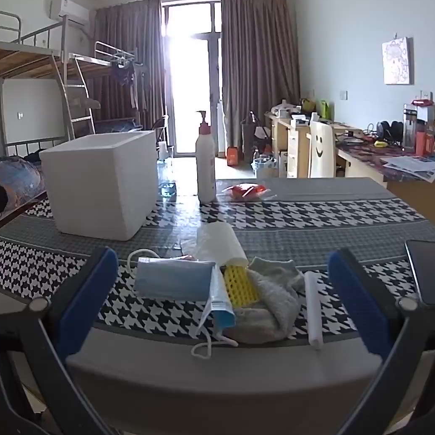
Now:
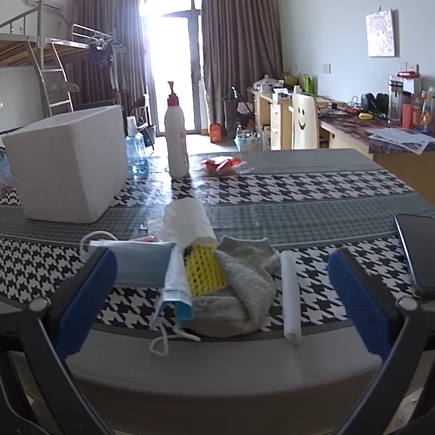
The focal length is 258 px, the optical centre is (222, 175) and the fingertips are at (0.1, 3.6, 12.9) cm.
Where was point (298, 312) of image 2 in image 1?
[319, 323]
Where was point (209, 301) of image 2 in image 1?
[246, 312]
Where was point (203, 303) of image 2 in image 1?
[241, 314]
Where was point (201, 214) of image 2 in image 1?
[233, 238]
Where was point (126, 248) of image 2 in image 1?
[171, 265]
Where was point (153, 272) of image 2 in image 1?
[195, 287]
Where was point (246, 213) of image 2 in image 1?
[271, 238]
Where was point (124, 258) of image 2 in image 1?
[169, 274]
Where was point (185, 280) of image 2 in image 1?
[226, 294]
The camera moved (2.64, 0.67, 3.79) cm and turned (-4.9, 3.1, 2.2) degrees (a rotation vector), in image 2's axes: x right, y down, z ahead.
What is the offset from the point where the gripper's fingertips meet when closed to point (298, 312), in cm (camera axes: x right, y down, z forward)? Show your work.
In image 1: (319, 323)
Lens distortion: too large to triangulate
Estimated depth ≈ 19.9 cm
Right of the camera ≈ 6.7 cm
Down from the camera ≈ 12.2 cm
From the fingertips = (right, down, depth) - fingertips = (6.7, 12.2, 19.9) - (0.1, 3.6, 12.9) = (6.6, 8.6, 7.0) cm
Is that point where the fingertips would close? no
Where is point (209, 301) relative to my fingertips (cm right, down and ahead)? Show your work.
In image 1: (246, 312)
Lens distortion: too large to triangulate
Estimated depth ≈ 19.7 cm
Right of the camera ≈ -1.1 cm
Down from the camera ≈ 10.6 cm
From the fingertips = (right, down, depth) - fingertips = (-1.1, 10.6, 19.7) - (0.1, 3.6, 12.9) = (-1.2, 7.0, 6.8) cm
Is that point where the fingertips would close? no
